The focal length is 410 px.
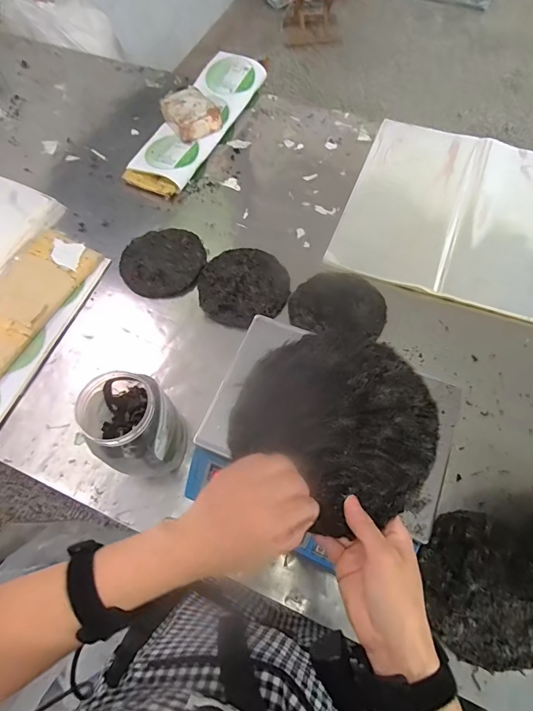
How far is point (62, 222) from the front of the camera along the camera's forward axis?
3.391 ft

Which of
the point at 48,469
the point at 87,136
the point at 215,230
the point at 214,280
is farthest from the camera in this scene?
the point at 87,136

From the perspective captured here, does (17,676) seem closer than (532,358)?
Yes

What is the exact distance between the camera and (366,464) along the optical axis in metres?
0.376

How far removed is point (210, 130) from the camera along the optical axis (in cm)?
108.3

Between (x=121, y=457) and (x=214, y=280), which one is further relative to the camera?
(x=214, y=280)

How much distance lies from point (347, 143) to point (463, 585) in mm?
1059

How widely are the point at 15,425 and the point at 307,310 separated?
2.070ft

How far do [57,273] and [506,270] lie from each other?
3.335ft

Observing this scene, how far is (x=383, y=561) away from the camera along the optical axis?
0.317 metres

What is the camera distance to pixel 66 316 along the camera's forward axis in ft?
2.923

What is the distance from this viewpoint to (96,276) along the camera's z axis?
93.7cm

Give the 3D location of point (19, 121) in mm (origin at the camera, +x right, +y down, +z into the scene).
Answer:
(-738, -701, 1216)

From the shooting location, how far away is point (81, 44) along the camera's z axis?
4.986 feet

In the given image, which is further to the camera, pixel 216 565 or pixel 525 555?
pixel 525 555

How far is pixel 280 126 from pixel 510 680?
1309mm

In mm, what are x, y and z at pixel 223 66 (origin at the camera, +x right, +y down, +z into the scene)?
(-129, -861, 1213)

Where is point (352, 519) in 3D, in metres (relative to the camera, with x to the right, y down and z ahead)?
(0.074, 0.141, 0.350)

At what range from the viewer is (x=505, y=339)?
2.738 feet

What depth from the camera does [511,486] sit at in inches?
28.06

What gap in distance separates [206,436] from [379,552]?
310 mm

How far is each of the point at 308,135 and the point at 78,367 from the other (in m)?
0.871

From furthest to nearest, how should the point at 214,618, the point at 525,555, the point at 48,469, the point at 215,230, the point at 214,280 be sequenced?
the point at 215,230 → the point at 214,280 → the point at 48,469 → the point at 525,555 → the point at 214,618
